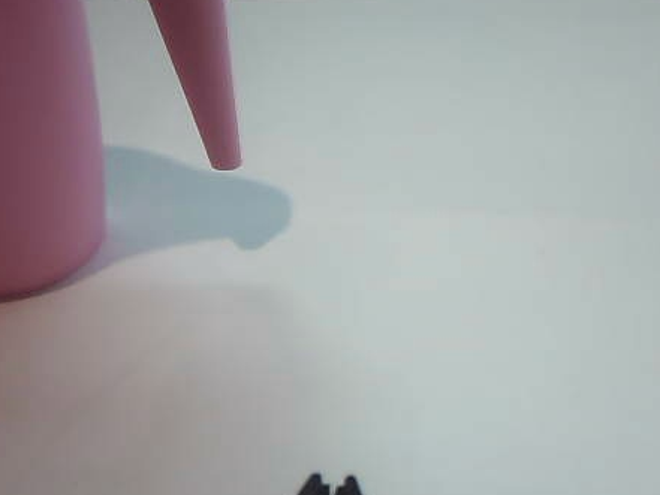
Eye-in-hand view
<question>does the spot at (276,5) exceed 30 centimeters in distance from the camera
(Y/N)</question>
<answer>Y.</answer>
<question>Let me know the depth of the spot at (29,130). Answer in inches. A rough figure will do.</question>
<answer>11 inches.</answer>
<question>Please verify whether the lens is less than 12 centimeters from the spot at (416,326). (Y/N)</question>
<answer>N.</answer>
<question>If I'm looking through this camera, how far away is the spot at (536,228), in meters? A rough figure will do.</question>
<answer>0.32 meters.</answer>
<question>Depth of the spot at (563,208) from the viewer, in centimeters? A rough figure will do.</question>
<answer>33 centimeters.</answer>
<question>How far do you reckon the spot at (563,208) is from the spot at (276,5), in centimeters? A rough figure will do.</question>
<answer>38 centimeters.</answer>
